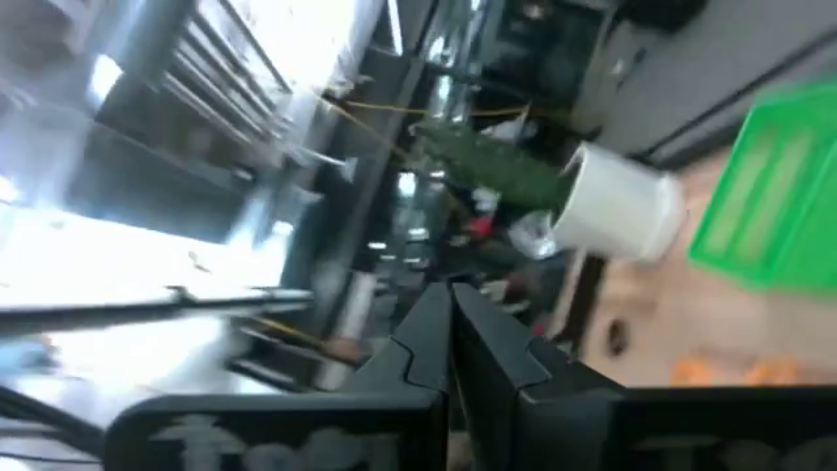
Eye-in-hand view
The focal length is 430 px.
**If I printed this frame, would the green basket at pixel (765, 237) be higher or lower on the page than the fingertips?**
higher

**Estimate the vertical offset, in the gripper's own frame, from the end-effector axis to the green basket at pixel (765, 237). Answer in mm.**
77 mm down

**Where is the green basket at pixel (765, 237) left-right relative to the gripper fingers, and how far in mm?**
295 mm to the right

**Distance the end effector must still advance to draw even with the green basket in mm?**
249 mm

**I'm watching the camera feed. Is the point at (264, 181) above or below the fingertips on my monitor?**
above

